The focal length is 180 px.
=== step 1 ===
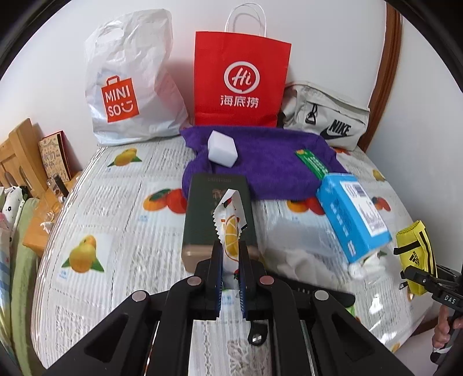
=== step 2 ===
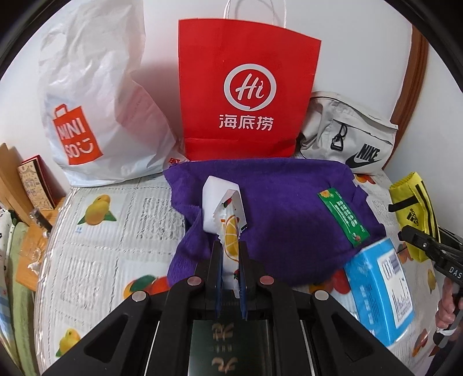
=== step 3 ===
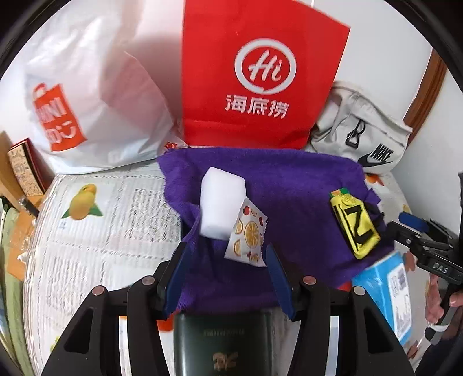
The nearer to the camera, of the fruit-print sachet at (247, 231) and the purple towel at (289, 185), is the fruit-print sachet.
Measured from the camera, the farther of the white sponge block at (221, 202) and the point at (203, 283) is the white sponge block at (221, 202).
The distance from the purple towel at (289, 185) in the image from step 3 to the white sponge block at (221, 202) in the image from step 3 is 0.138 m.
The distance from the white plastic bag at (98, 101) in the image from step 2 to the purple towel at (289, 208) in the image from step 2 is 0.328 m.
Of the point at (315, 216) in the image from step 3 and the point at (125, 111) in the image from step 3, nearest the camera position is the point at (125, 111) in the image from step 3.
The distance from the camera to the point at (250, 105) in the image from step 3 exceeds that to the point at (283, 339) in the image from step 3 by 0.085 m.
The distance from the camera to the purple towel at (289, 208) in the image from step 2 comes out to 0.288 m.
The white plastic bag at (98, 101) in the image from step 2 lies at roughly 0.151 m from the camera.
